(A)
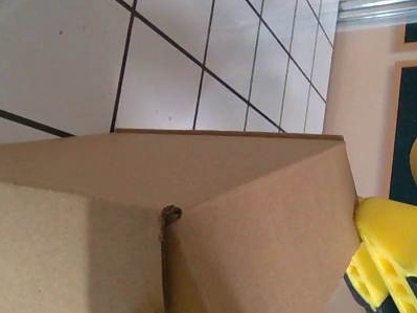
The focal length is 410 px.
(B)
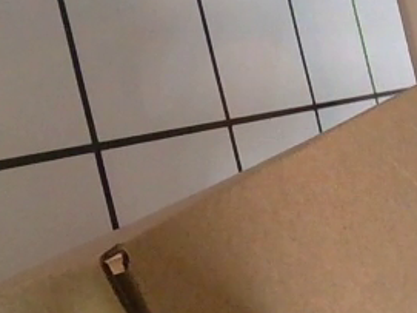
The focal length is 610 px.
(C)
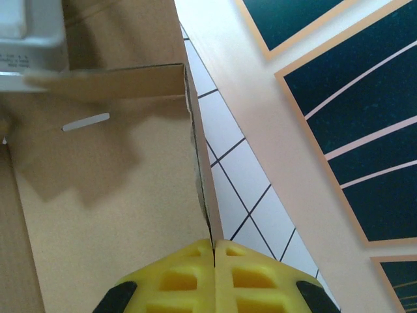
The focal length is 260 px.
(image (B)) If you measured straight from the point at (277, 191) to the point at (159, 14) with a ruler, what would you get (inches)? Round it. 9 inches
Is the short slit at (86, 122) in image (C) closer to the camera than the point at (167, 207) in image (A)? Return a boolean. false
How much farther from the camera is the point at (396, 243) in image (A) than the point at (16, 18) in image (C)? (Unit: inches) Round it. 4 inches
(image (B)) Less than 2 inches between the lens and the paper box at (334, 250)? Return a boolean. false
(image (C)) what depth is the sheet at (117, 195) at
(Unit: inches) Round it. 6 inches
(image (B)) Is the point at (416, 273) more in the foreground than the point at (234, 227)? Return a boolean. false
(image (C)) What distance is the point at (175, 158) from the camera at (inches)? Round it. 6 inches
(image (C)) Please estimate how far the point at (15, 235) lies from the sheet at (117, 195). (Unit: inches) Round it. 3 inches
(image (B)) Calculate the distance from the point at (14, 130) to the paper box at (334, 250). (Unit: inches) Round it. 6 inches
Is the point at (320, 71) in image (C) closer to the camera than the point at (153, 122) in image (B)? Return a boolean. false
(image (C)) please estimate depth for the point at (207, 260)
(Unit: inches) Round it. 3 inches
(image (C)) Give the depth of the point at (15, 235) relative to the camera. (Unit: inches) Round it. 7 inches
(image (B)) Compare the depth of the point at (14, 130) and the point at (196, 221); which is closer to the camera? the point at (196, 221)
